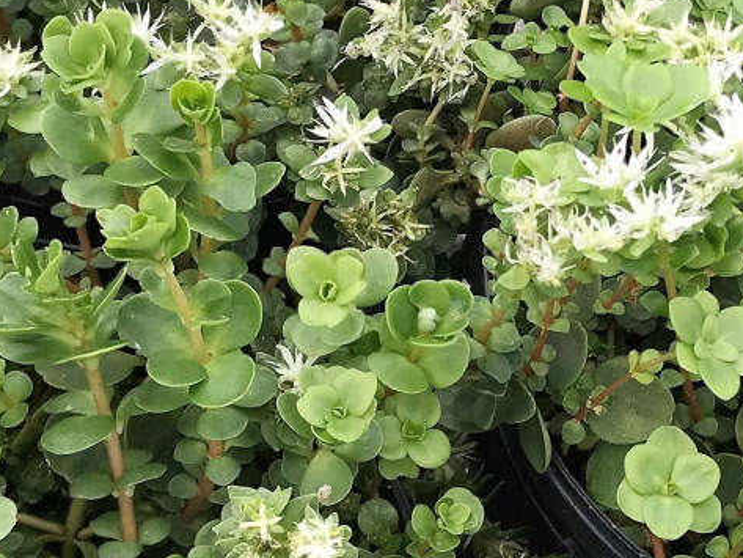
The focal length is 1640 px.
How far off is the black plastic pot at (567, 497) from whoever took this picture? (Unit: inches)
17.1 inches or so.

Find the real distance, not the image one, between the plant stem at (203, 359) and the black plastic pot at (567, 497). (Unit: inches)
Roughly 4.7 inches.

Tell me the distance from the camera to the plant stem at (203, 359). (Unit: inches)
I'd say 14.6 inches.

